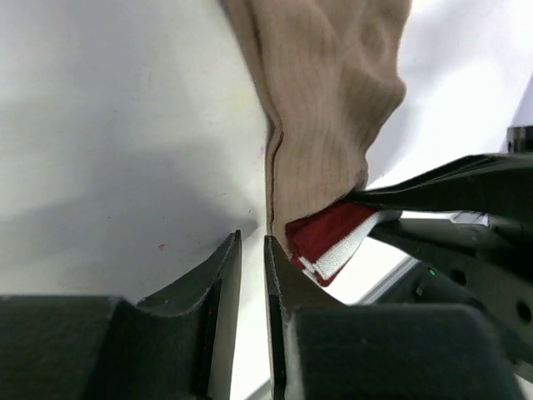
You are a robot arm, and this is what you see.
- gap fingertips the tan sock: 8.5 centimetres.
